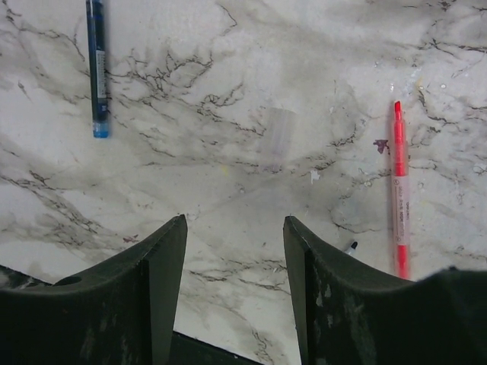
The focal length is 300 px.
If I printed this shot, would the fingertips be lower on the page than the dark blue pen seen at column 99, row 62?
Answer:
Yes.
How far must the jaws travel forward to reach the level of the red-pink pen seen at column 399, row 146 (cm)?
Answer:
About 5.2 centimetres along the axis.
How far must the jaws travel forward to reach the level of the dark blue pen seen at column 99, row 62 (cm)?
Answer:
About 10.5 centimetres along the axis.
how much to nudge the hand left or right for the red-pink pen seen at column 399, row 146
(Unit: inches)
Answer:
Something like 3.9 inches to the right.
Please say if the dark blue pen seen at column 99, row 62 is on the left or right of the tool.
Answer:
Easy: left.
